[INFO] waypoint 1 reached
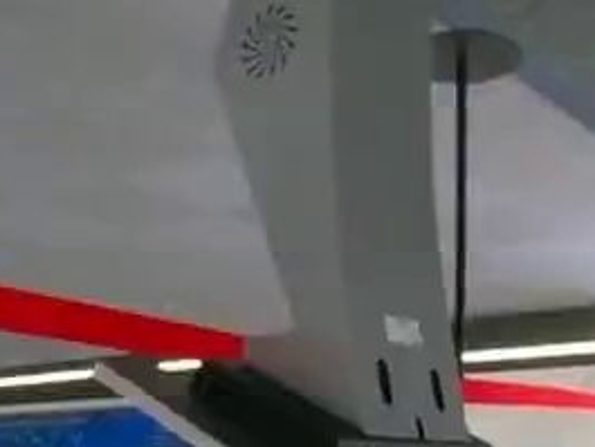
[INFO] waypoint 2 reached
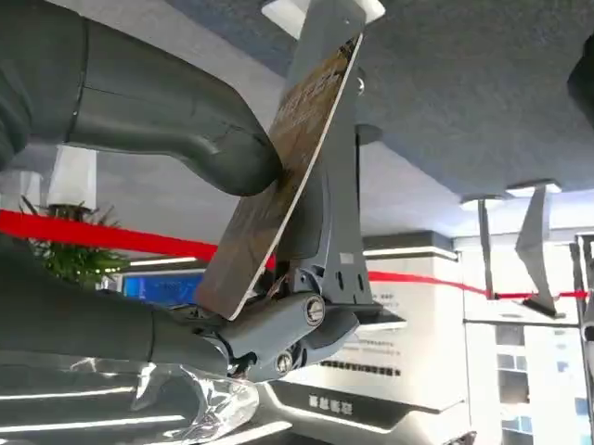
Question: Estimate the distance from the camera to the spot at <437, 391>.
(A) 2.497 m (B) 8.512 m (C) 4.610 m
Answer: C

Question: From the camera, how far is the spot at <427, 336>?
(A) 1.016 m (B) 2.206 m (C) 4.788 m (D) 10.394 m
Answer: C

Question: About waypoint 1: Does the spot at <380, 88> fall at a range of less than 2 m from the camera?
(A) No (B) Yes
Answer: B

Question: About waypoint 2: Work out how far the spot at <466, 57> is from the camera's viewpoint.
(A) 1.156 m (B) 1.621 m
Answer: B

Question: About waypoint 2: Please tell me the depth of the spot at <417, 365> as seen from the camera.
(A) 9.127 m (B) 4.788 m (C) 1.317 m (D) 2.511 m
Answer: B

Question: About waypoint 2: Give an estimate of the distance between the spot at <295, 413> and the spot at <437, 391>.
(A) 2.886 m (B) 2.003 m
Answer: B

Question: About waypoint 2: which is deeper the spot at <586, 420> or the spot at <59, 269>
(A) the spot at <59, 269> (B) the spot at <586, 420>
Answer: B

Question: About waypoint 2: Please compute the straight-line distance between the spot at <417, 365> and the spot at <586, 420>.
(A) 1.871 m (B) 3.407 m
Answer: A

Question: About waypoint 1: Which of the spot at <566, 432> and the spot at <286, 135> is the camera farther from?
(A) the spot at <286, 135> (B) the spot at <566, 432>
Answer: B

